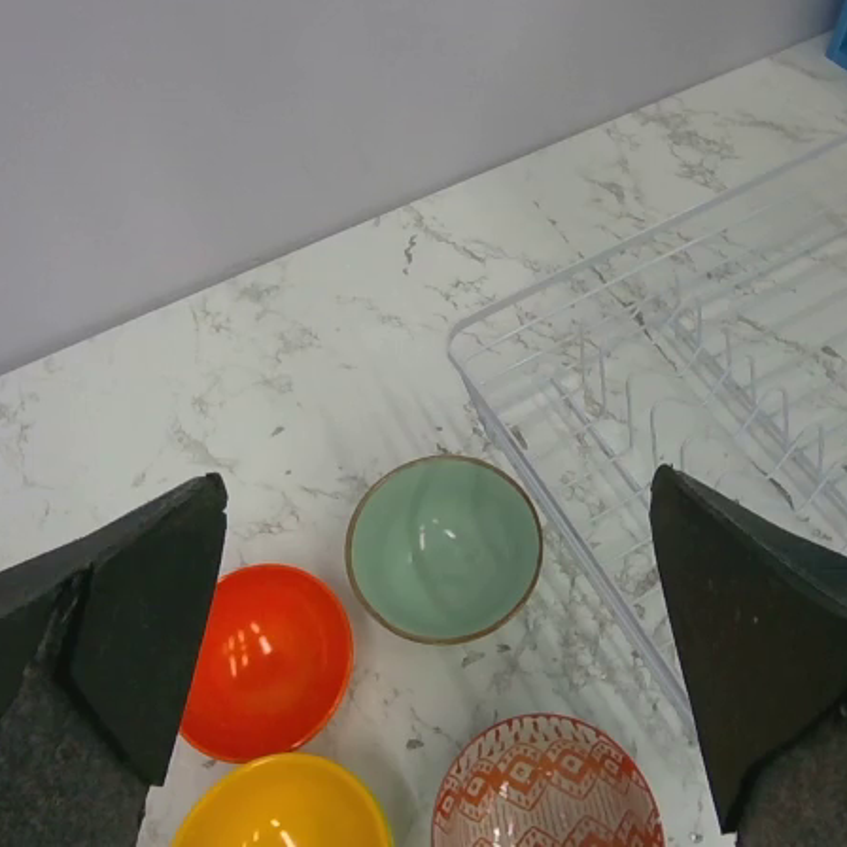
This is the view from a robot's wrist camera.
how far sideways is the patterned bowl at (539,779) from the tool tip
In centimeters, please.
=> 5.7cm to the right.
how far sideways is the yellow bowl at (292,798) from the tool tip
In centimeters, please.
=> 7.9cm to the left.
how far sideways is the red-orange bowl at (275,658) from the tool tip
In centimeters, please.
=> 10.3cm to the left.
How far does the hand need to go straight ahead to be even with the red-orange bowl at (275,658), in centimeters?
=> 8.7cm.
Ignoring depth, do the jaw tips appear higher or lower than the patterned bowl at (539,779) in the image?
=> Higher.
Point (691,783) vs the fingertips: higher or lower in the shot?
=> Lower.
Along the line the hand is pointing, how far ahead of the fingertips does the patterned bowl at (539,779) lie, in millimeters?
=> 19mm.
